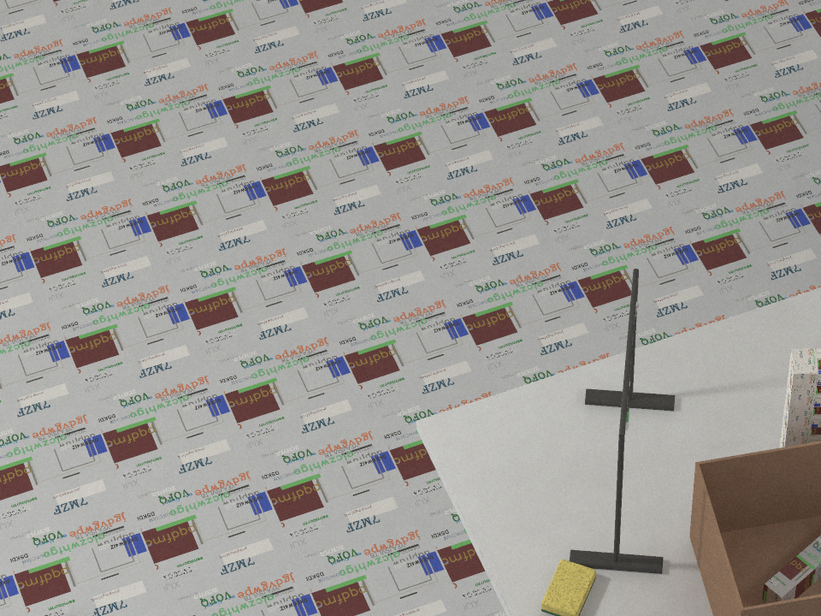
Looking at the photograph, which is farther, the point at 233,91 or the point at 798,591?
the point at 233,91

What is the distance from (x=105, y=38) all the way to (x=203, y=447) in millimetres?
1282

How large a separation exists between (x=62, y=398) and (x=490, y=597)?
108.1 cm

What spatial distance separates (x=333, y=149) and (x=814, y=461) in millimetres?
2176

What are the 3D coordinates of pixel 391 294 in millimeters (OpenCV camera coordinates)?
(-44, -30, 6382)

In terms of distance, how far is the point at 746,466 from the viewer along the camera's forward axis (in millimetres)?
4747

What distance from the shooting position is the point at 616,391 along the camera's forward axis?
507.8cm

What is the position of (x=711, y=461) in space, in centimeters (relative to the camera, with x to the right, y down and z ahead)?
(50.4, 25.7, 471.8)

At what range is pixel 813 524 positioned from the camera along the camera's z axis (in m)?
4.893

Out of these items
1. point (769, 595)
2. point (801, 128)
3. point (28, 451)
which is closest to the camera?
point (769, 595)

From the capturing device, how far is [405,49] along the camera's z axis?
686.6cm

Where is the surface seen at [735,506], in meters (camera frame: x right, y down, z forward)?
(0.557, 0.339, 4.833)

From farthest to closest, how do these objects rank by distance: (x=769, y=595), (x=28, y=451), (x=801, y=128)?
(x=801, y=128) > (x=28, y=451) > (x=769, y=595)

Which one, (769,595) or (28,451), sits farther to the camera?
(28,451)

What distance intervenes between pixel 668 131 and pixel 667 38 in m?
0.304

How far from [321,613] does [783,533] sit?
51.10 inches

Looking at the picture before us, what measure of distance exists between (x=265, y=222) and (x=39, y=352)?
0.615 metres

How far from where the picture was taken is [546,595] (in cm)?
479.4

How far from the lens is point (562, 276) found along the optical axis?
6399 mm

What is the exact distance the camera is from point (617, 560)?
4.844 metres

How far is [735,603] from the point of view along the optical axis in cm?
456.6

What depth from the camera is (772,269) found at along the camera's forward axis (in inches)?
251.65
